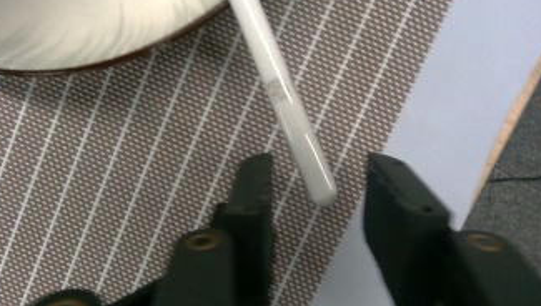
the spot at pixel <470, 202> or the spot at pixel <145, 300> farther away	the spot at pixel <470, 202>
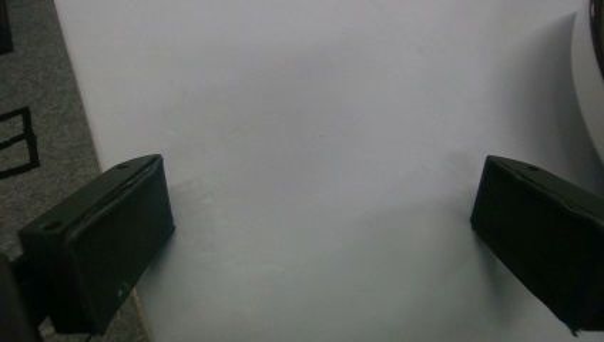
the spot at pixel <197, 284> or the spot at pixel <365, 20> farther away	the spot at pixel <365, 20>
